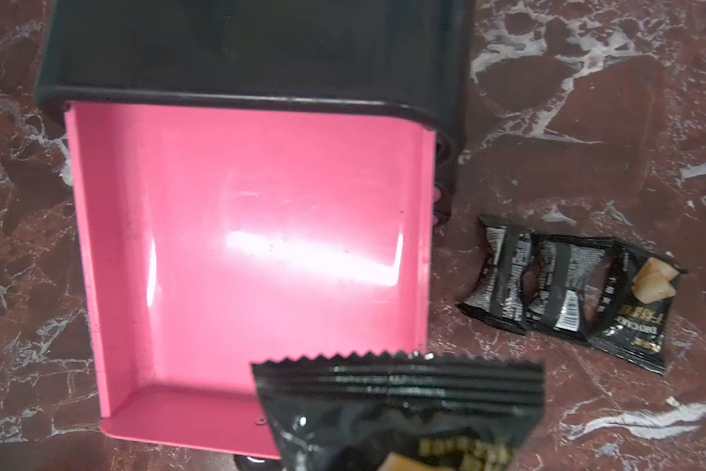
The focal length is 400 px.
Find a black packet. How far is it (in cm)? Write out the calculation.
Location: (494, 304)
Opposite edges: (490, 324), (515, 224)
Size in pixels = √((515 − 490)² + (324 − 224)²) = 103 px
Real size ≈ 7.0 cm
Distance from the camera = focal length × real size ÷ size in pixels = 400 × 7.0 ÷ 103 = 27.2 cm
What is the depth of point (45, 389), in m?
0.35
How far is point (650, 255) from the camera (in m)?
0.29
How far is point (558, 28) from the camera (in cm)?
33.9
